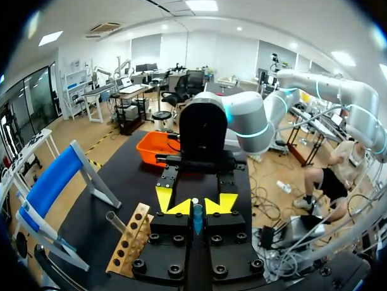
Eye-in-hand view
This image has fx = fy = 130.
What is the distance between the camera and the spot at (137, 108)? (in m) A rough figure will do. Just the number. 2.56
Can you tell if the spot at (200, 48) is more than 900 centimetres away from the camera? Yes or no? No
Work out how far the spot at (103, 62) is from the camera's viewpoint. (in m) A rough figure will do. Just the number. 3.53
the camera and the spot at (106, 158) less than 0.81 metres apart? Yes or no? No
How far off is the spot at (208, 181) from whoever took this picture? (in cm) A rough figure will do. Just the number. 54
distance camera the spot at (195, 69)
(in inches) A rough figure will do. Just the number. 164
